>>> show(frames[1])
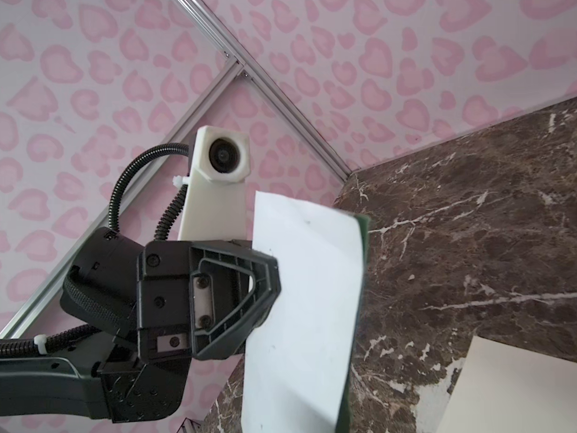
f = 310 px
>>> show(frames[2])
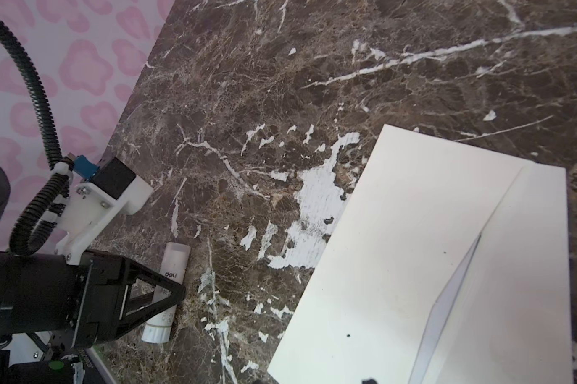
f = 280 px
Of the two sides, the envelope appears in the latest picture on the right.
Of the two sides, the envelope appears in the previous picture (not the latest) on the right.
